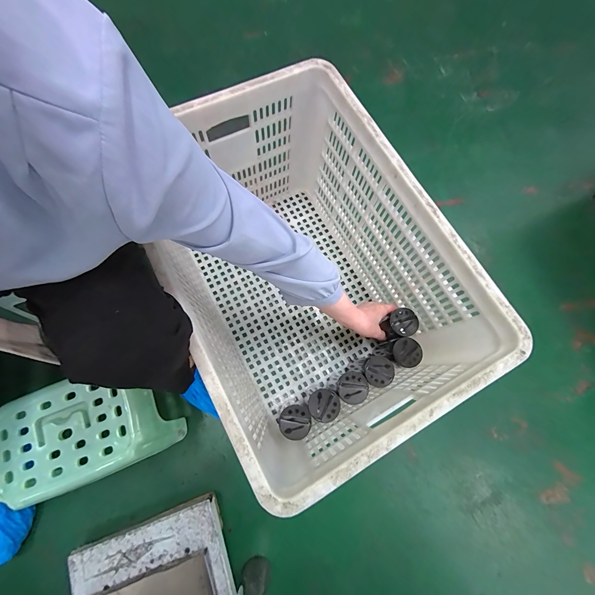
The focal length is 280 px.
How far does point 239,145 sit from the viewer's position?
577mm

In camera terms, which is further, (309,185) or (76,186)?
(309,185)

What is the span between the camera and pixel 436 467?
2.131 ft

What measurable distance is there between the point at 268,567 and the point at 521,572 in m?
0.531

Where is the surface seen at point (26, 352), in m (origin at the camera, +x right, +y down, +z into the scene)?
(-0.323, 0.065, 0.333)

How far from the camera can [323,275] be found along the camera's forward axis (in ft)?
1.498

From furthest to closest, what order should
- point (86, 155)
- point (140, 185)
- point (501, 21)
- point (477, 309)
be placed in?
1. point (501, 21)
2. point (477, 309)
3. point (140, 185)
4. point (86, 155)

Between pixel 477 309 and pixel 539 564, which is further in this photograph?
pixel 539 564

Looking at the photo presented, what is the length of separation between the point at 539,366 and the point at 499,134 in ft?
2.418

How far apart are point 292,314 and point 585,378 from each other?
0.763m

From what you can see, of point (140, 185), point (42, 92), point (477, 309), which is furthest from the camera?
point (477, 309)

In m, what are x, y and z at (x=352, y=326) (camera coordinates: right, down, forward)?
(0.113, 0.059, 0.572)

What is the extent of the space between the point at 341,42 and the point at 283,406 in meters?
1.431

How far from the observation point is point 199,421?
671 millimetres

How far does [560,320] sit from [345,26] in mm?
1337

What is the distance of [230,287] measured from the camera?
29.35 inches

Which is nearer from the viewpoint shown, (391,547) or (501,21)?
(391,547)

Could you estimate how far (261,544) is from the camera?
59.9 cm

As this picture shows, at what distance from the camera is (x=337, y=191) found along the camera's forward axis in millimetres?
677

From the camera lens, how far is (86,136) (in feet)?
0.544

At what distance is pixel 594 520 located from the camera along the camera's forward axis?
23.65 inches

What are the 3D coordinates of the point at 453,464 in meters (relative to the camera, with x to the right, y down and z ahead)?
(0.363, 0.388, 0.649)

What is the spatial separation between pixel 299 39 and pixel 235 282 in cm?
130.6
